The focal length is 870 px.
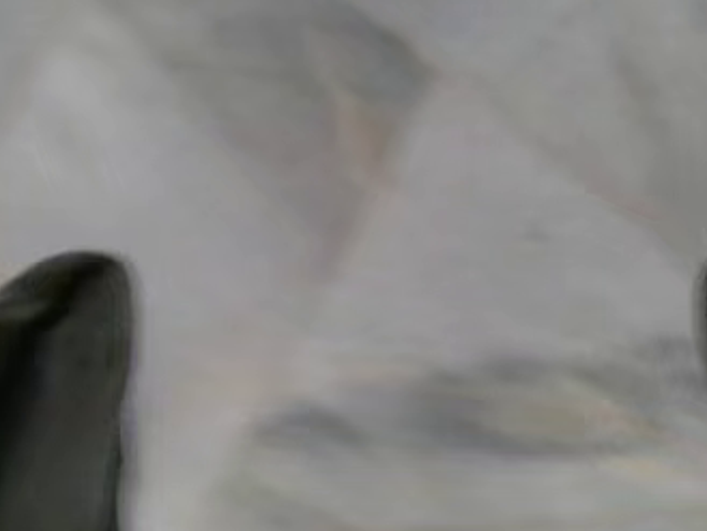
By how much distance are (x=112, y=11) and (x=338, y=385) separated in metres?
0.403

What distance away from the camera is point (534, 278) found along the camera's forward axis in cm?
67.6

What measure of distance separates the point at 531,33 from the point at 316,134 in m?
0.193

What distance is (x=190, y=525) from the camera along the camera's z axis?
2.228 ft

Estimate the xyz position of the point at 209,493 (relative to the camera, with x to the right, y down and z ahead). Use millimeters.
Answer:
(-112, 177, 681)

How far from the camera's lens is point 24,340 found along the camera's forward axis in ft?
0.233

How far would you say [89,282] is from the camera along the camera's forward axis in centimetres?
8.5

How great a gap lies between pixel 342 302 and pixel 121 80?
0.288 metres

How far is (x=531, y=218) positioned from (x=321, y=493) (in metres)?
0.265

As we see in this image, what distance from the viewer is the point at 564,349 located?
66.6 cm

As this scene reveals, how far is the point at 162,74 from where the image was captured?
2.495 ft

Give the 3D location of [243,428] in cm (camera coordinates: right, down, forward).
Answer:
(-8.6, 12.8, 68.5)

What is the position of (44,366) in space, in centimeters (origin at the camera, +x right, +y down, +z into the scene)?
(-2.5, 0.8, 7.1)

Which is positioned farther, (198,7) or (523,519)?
(198,7)

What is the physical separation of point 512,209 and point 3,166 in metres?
0.445

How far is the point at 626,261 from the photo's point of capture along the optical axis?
26.41 inches

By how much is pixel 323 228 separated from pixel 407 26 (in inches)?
7.31

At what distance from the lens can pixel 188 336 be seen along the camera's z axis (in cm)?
70.1

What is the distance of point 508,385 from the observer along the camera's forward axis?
2.188 feet
